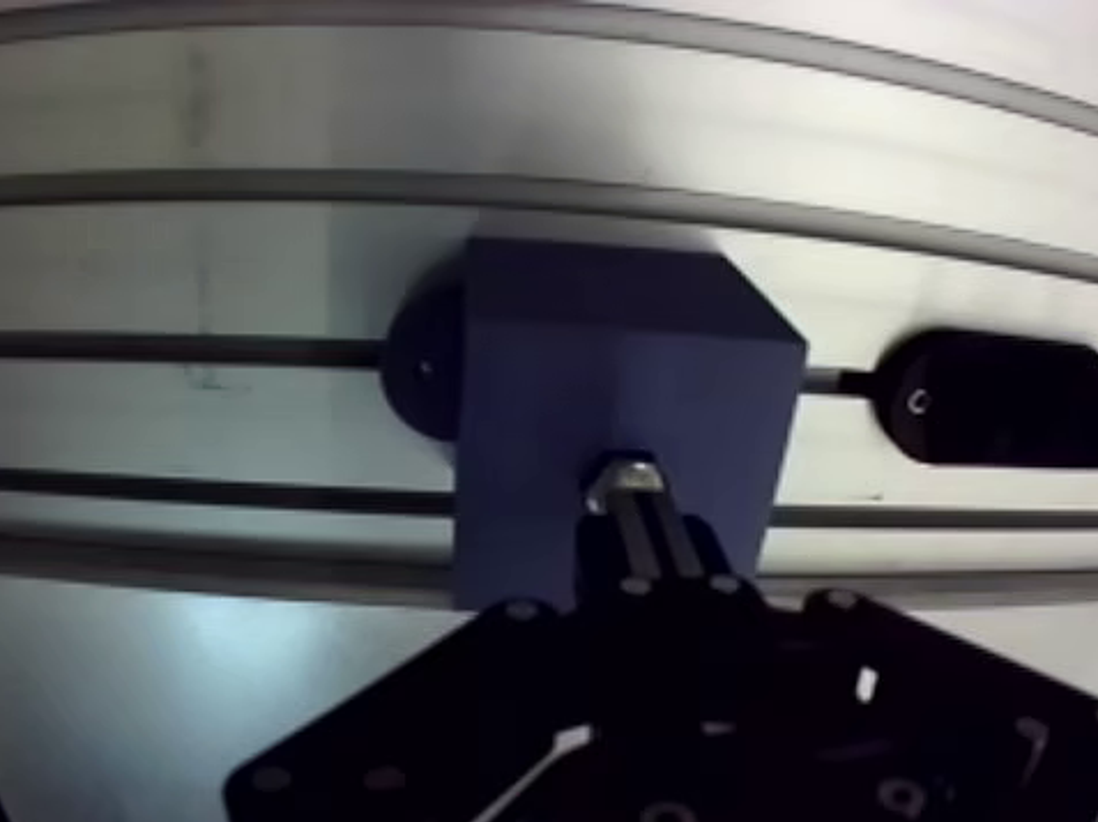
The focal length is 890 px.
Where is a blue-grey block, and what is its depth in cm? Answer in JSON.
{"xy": [631, 355], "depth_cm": 18.3}
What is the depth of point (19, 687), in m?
0.30
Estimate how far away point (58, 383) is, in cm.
25.8
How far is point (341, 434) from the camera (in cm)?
26.8
